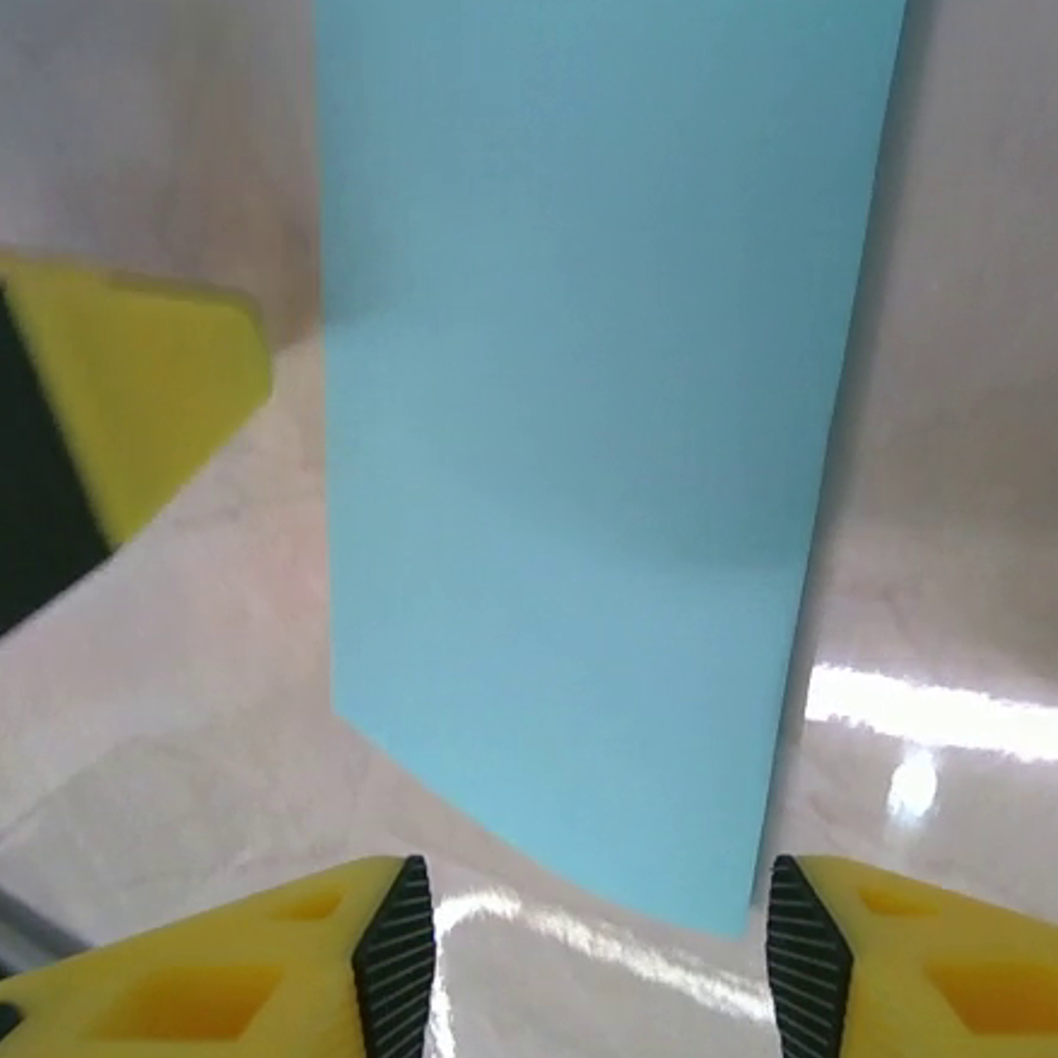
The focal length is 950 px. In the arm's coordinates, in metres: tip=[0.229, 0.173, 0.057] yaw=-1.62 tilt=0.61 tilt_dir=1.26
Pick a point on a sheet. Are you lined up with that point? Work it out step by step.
Sheet: pixel (596, 398)
Where the gripper would land if lowered straight down: (797, 706)
Gap right in the image ≈ -0.032 m
Gap up in the image ≈ 0.040 m
Image right, in the arm's axes = (cos(yaw), sin(yaw)) = (cos(-1.62), sin(-1.62)) = (-0.049, -0.999)
Image up, in the arm's axes = (-sin(yaw), cos(yaw)) = (0.999, -0.049)
Move = gap right * image right + gap up * image up = -0.032 * (-0.049, -0.999) + 0.040 * (0.999, -0.049) = (0.042, 0.030) m
Target = tip + move = (0.229, 0.173) + (0.042, 0.030) = (0.271, 0.203) m
Length of the move = sqrt(0.042^2 + 0.030^2) = 0.052 m
Lined up (within 0.02 m)? 0.052 >= 0.02, so no
